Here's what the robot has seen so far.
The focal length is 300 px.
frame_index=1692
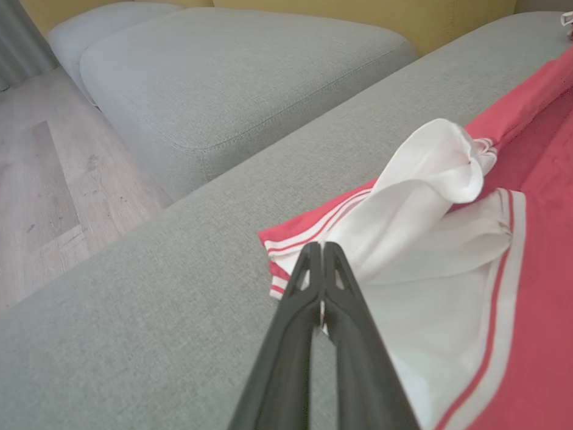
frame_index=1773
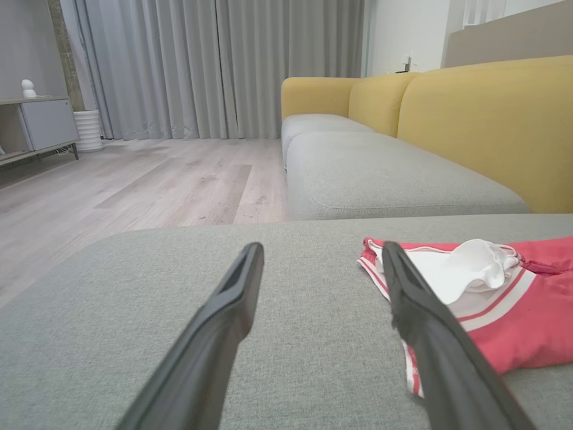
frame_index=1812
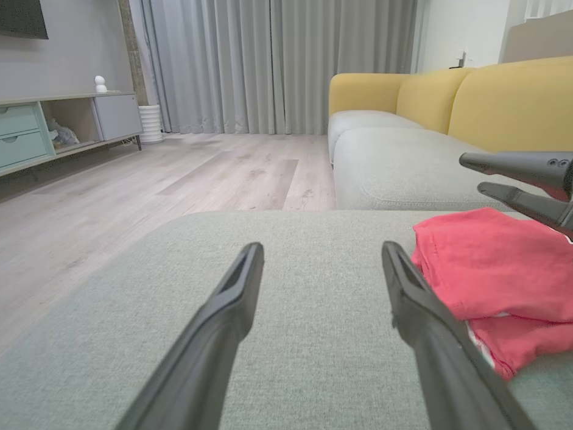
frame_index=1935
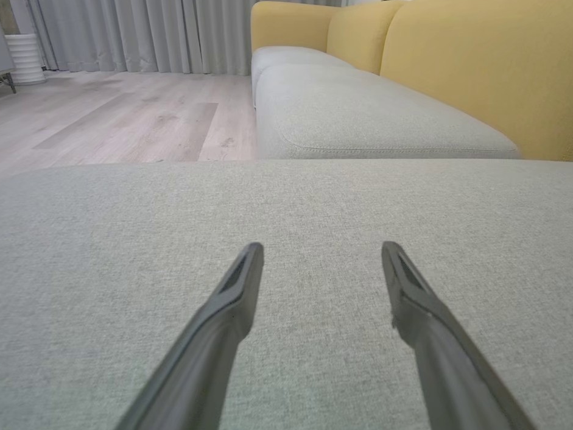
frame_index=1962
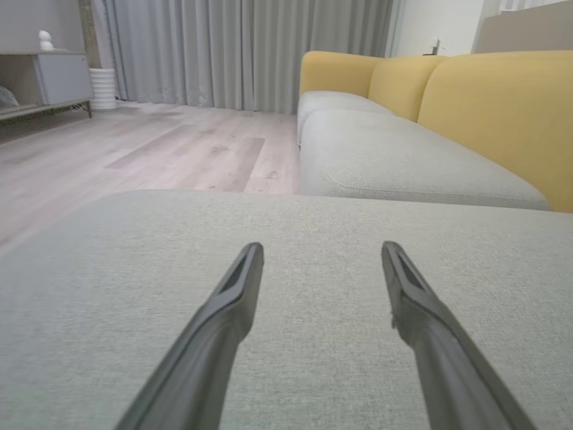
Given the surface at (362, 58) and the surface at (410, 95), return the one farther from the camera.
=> The surface at (362, 58) sits farther back.
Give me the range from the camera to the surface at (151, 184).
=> Depth: 144.5 cm.
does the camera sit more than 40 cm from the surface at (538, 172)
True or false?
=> true
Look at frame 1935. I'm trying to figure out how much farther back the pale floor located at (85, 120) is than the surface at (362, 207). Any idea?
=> Something like 153.0 cm.
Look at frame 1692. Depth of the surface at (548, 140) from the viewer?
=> 22.0 cm or so.
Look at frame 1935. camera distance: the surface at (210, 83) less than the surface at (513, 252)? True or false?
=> false
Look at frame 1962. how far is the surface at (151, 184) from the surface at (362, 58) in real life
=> The distance is about 212.2 cm.
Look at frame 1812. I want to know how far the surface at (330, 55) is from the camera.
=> 337.2 cm or so.
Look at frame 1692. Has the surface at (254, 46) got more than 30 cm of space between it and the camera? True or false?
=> true
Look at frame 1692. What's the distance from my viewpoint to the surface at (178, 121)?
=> Roughly 52.1 cm.
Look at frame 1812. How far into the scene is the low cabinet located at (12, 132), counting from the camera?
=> 171.9 cm.
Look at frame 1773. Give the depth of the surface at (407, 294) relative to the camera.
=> Maybe 7.6 cm.
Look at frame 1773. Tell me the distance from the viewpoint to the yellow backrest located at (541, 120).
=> Close to 66.0 cm.
